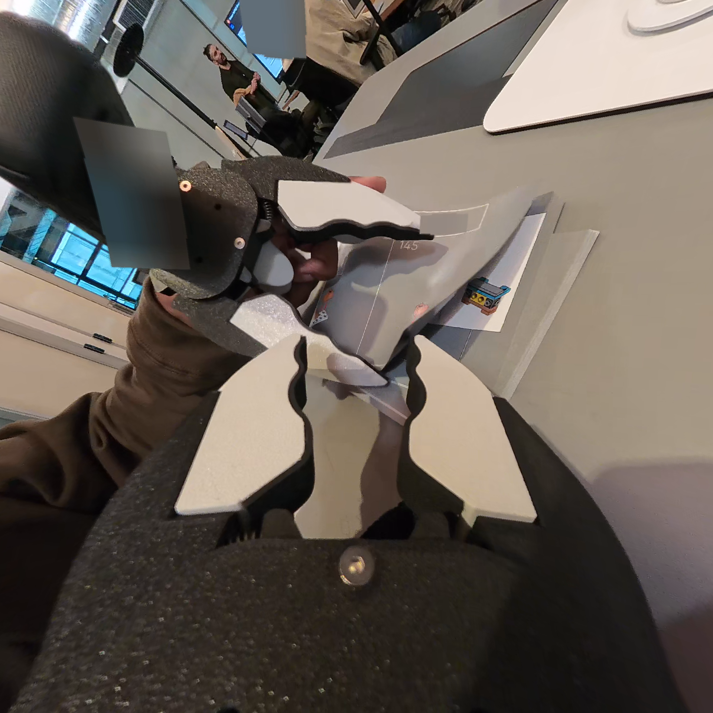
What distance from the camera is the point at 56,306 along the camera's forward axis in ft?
9.837

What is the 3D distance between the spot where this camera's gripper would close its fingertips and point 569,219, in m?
0.127

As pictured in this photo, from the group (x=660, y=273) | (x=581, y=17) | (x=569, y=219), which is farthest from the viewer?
(x=581, y=17)

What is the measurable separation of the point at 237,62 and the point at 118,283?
3165mm

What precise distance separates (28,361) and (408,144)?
10.830ft

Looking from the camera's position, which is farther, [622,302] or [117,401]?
[117,401]

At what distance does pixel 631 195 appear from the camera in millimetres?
137

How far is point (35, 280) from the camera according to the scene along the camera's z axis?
3.125m

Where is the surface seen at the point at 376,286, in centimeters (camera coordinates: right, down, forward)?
(1.5, -5.1, 21.8)

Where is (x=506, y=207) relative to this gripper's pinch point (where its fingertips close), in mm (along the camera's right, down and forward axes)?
(89, -81, 33)

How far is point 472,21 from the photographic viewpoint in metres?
0.357

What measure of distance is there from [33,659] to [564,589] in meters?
0.394

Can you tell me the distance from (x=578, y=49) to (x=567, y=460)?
0.267m

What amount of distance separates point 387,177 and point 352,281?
0.187m

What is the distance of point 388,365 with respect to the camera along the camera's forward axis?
7.58 inches

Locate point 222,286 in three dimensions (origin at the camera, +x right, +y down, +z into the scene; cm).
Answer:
(-7.1, -3.8, 16.0)

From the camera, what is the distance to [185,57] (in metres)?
4.386

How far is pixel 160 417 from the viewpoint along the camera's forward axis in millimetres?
291

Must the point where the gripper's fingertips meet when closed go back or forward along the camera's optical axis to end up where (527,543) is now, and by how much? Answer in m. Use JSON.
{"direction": "back", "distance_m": 0.087}

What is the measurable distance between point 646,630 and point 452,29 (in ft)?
1.957

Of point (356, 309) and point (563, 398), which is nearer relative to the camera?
point (563, 398)

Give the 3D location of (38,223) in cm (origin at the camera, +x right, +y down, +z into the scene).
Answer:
(-395.6, -165.3, 372.5)

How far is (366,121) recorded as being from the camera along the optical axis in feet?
1.645

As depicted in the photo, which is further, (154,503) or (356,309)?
(356,309)

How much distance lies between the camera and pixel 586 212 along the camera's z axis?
14.9cm

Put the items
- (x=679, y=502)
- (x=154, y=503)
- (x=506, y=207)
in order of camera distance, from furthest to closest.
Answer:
1. (x=506, y=207)
2. (x=679, y=502)
3. (x=154, y=503)

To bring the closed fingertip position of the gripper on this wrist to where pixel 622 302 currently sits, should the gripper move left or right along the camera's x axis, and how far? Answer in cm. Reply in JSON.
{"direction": "right", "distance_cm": 10.8}
